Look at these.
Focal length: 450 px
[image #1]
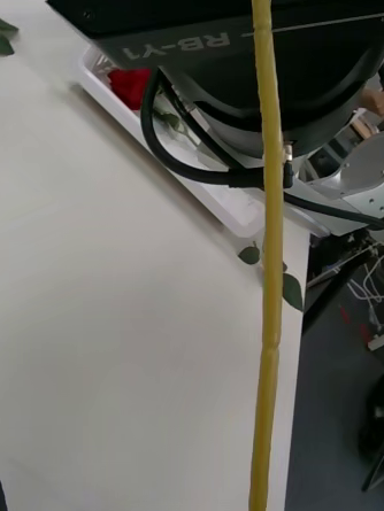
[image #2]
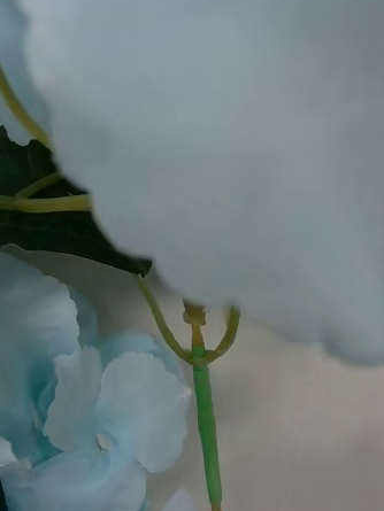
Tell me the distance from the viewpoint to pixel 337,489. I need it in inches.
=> 6.6 in
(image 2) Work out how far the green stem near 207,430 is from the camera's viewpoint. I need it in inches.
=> 6.4 in
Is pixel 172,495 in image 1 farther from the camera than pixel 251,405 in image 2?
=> yes
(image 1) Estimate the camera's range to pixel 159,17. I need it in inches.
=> 4.5 in
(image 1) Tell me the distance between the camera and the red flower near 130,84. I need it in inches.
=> 26.9 in
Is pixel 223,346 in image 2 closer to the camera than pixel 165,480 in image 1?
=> yes
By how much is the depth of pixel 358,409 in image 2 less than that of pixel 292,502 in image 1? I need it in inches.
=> 56.5 in
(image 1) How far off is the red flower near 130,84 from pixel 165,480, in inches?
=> 21.5 in
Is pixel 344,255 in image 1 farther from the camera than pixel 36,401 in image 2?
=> yes
